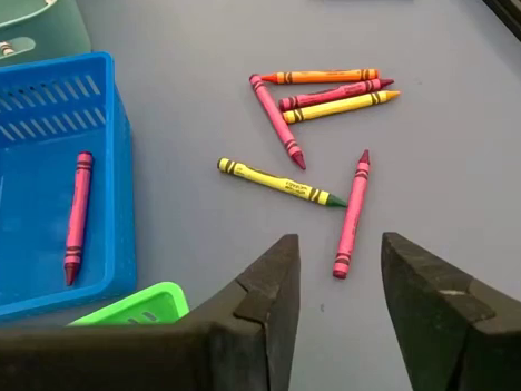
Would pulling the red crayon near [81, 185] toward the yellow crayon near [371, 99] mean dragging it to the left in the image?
no
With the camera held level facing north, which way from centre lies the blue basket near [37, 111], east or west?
west
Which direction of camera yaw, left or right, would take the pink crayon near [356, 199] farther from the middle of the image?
left
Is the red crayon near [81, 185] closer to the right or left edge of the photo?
left
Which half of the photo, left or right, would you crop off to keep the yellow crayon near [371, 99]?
left
